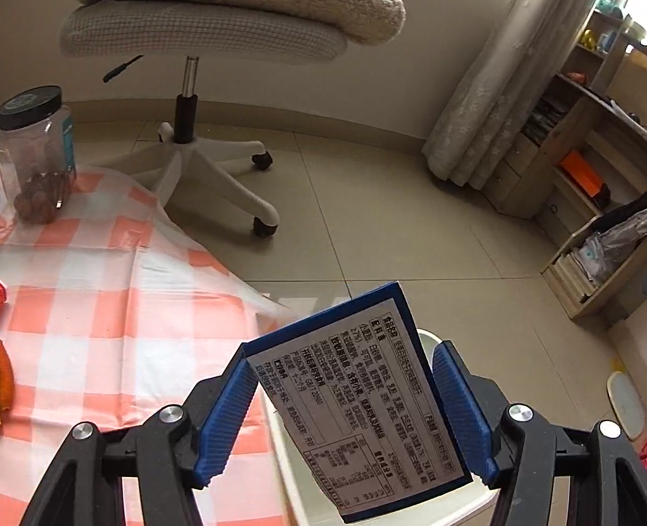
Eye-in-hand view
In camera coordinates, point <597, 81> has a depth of 95.3 cm.
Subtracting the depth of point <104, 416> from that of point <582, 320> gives 77.5 cm.
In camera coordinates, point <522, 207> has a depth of 134.6 cm.
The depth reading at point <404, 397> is 10.0 cm.
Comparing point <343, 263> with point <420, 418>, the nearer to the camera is point <420, 418>.
